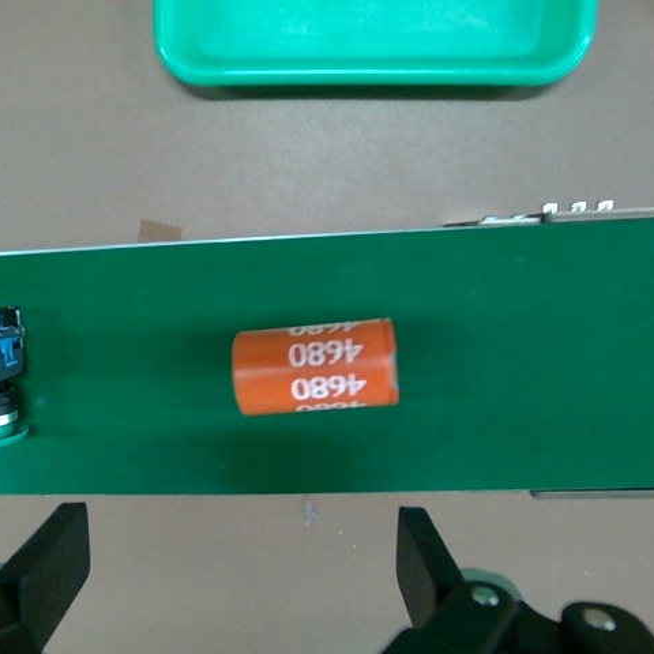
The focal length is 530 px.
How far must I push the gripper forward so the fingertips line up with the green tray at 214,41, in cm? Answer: 19.5 centimeters ahead.
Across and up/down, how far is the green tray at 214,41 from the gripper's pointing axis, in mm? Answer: Go 31 millimeters left and 221 millimeters up.
